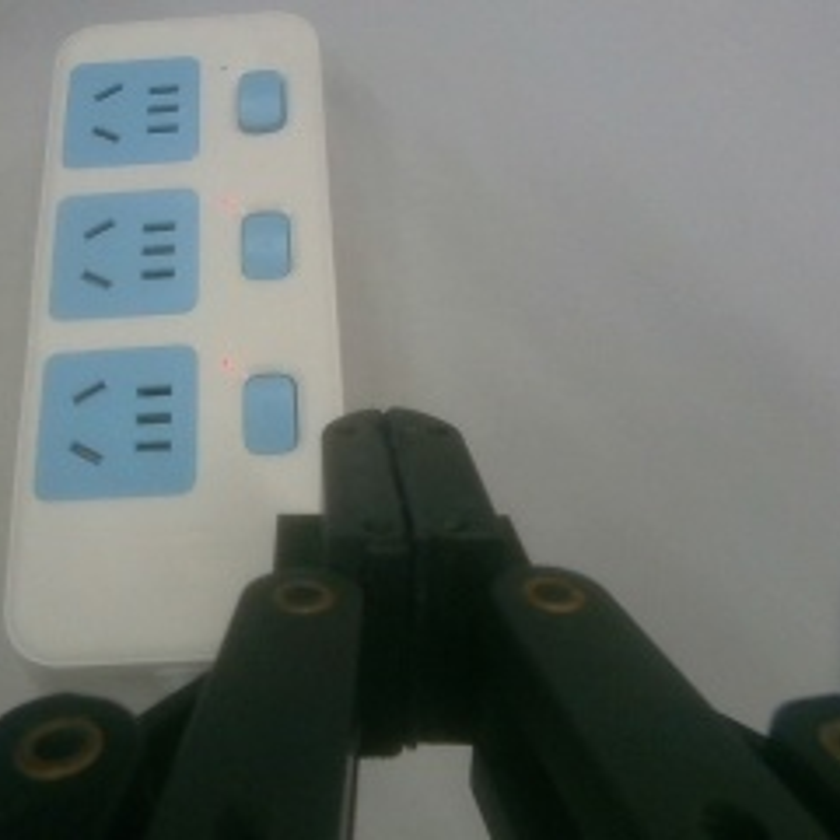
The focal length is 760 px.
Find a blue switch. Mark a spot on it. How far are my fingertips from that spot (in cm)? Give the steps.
Where the fingertips would meet: pixel (377, 464), depth ≈ 11.2 cm
Blue switch: pixel (271, 411), depth ≈ 16.4 cm
Ahead = object depth - fingertip depth = 16.4 - 11.2 = 5.2 cm
Right of the fingertips ≈ -1.9 cm
Down from the fingertips ≈ -0.8 cm
Distance = √(ahead² + right² + down²) = √(5.2² + (-1.9)² + (-0.8)²) = 5.6 cm
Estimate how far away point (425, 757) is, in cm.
16.7
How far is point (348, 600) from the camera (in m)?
0.071
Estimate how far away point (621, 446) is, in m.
0.189
